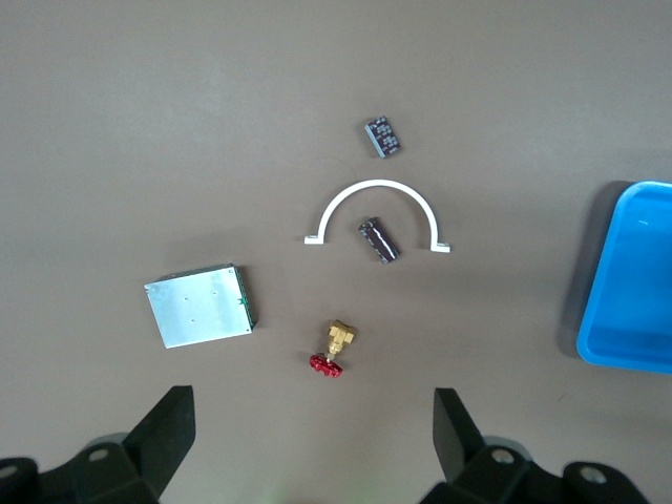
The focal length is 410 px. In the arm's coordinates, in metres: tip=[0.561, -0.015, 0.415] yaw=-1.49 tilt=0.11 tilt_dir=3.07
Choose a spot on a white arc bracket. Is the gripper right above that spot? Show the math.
White arc bracket: pixel (313, 238)
Going straight down, the gripper lands at: (337, 241)
Error right in the picture: about -0.031 m
Error up in the picture: about 0.009 m
Picture right, in the arm's axes = (cos(yaw), sin(yaw)) = (cos(-1.49), sin(-1.49)) = (0.081, -0.997)
Picture up, in the arm's axes = (-sin(yaw), cos(yaw)) = (0.997, 0.081)
Move = error right * picture right + error up * picture up = -0.031 * (0.081, -0.997) + 0.009 * (0.997, 0.081) = (0.006, 0.032) m
New position = tip + move = (0.561, -0.015) + (0.006, 0.032) = (0.567, 0.017) m
Distance to move = sqrt(0.006^2 + 0.032^2) = 0.033 m
Lined up (within 0.02 m)? 0.033 >= 0.02, so no
